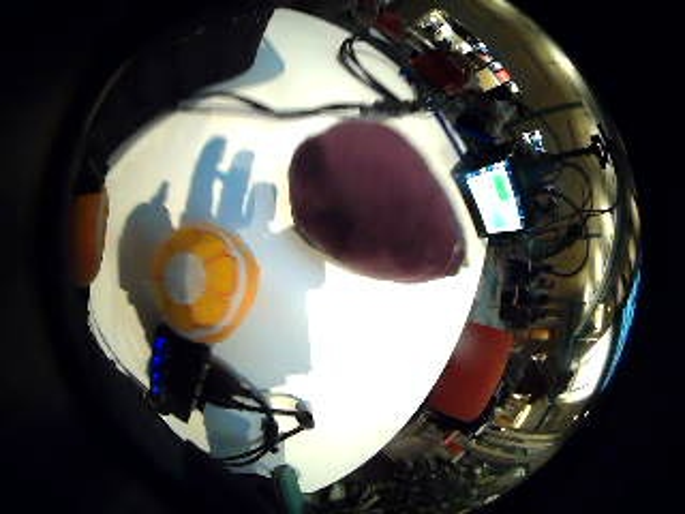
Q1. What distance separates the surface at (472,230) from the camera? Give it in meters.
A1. Somewhere near 0.228 m.

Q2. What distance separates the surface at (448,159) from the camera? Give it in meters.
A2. Somewhere near 0.206 m.

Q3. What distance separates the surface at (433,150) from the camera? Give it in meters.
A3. Somewhere near 0.187 m.

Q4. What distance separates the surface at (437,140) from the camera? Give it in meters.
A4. Somewhere near 0.196 m.

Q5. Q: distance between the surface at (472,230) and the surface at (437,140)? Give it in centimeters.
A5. About 15.6 cm apart.

